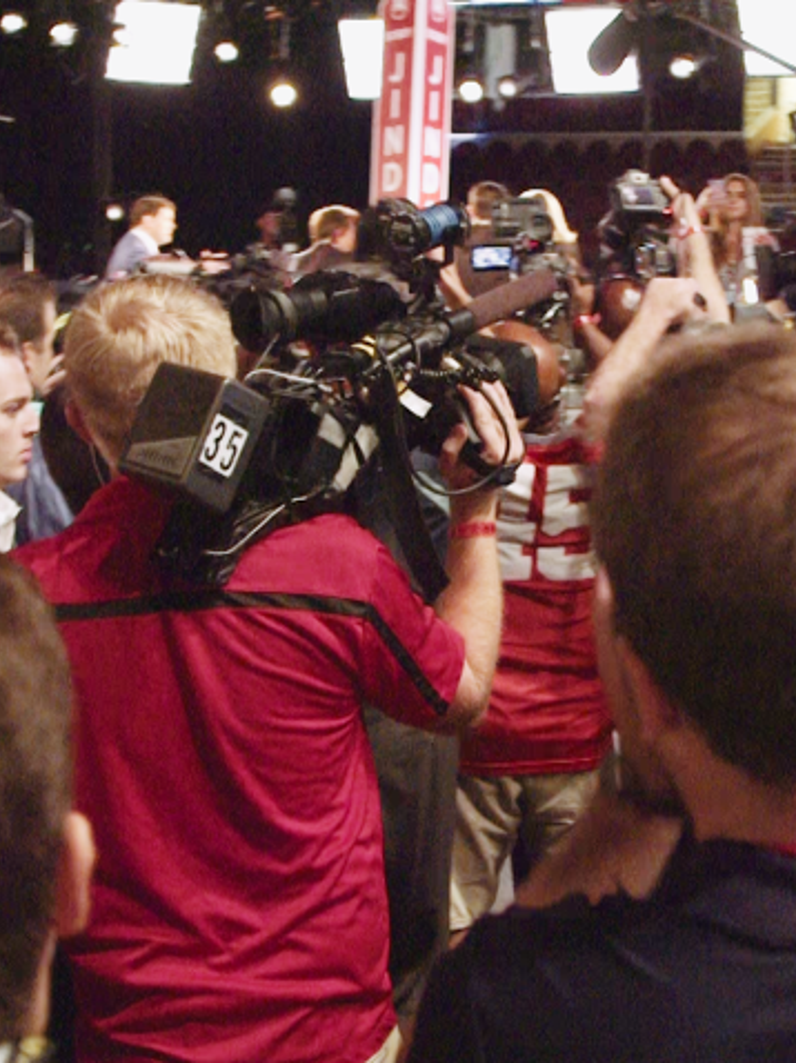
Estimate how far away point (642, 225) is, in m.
3.86
